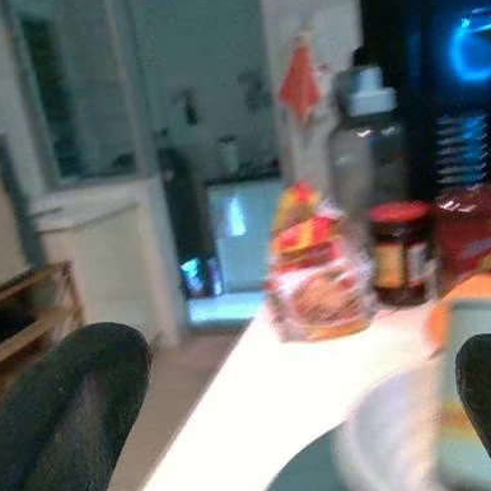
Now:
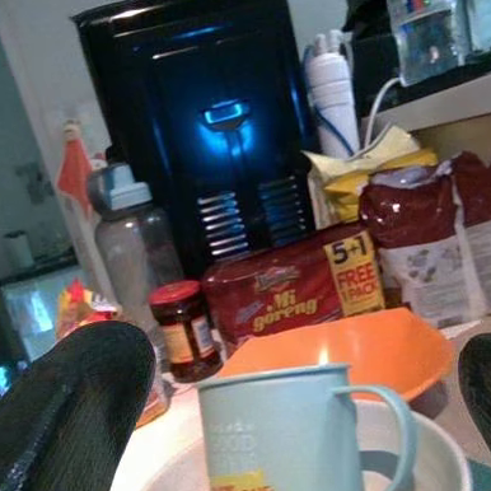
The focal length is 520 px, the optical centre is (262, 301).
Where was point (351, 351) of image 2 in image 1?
out of view
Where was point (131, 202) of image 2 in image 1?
[372, 109]
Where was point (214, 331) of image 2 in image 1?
[431, 261]
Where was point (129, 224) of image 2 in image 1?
[364, 133]
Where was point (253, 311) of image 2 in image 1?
[485, 247]
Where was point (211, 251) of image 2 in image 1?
[437, 178]
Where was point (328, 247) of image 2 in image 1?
out of view
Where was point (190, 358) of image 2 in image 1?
[395, 284]
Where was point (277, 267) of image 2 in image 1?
out of view
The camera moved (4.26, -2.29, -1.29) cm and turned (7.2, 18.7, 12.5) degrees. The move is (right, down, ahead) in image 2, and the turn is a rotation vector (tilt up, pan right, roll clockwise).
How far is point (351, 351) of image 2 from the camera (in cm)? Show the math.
Match in image 1: out of view, so can't triangulate
Depth by eye ≈ 46.6 cm
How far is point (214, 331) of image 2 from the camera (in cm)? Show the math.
Match in image 1: (431, 261)
Lens distortion: small
With the camera's turn undone = (431, 261) rotated by (-7.2, -18.7, -12.5) degrees = (252, 311)
Shift in x = 252 - 214 = 38 px
Pixels from centre = 252 - 262 = -10 px
Depth = (focal length × move right - pixels from centre × move ahead) / shift = (520 × 4.26 - (-10) × (-1.29)) / 38 = (2215.2 - 12.9) / 38 = 2202.3 / 38 = 58.0 cm
